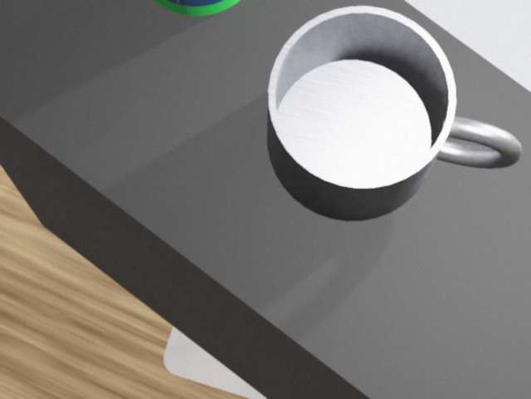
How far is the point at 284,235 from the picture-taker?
79.1 centimetres

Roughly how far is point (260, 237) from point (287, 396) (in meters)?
0.318

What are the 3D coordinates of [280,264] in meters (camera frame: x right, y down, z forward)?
(0.007, 0.032, 0.788)

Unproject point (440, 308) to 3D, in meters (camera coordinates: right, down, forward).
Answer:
(0.085, 0.053, 0.784)

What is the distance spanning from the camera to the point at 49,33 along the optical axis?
810 millimetres

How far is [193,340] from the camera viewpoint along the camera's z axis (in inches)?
47.98

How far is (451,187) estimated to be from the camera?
0.796 m

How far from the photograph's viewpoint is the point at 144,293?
1.151m

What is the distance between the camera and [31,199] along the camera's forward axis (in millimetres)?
1108

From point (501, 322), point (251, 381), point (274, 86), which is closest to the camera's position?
point (274, 86)

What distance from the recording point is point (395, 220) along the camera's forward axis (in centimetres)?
79.3

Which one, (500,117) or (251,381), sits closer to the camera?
(500,117)

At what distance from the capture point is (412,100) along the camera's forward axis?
80.1 cm

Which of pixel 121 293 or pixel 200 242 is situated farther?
pixel 121 293

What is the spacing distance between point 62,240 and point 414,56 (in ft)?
1.783

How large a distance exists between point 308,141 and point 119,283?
0.461 meters

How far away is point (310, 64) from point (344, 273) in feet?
0.340

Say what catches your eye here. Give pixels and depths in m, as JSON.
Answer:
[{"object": "mug", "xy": [368, 115], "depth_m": 0.799}]
